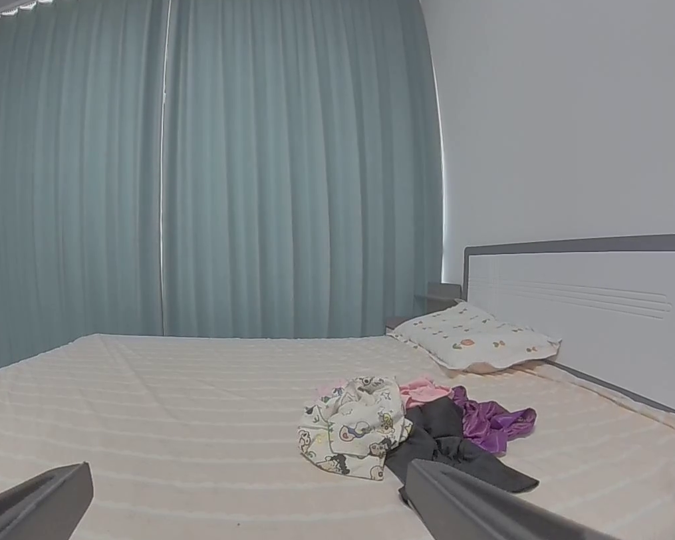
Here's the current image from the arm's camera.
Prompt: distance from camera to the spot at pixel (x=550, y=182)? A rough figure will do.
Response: 126 centimeters.

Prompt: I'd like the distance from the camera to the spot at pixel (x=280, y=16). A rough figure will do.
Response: 196 centimeters.

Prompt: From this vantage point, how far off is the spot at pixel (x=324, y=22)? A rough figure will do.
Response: 202 centimeters.

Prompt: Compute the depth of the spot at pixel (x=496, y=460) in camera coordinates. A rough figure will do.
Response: 56 centimeters.

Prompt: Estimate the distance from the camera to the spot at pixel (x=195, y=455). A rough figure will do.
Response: 55 centimeters.

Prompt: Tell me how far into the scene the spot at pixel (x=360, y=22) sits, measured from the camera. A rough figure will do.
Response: 206 centimeters.

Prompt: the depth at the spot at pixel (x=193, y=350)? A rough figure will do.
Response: 134 centimeters.

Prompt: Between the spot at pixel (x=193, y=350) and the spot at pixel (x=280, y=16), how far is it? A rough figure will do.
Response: 210 centimeters.

